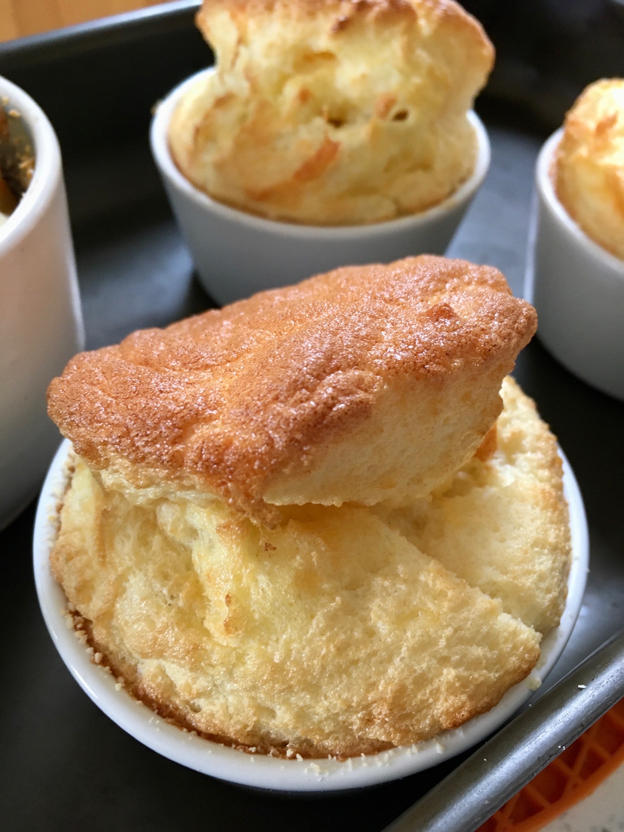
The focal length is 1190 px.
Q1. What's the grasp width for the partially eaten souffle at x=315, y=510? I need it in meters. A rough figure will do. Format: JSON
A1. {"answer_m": 0.08}

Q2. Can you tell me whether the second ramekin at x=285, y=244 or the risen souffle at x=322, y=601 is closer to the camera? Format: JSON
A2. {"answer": "risen souffle"}

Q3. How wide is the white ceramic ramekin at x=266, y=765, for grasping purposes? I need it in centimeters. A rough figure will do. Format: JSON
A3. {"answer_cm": 8}

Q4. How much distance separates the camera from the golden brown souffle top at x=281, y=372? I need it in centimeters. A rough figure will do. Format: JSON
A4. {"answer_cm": 19}

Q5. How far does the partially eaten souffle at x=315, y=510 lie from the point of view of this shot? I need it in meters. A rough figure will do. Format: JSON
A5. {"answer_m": 0.20}

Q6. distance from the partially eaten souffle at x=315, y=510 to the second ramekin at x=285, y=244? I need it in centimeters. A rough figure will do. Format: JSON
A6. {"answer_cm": 10}

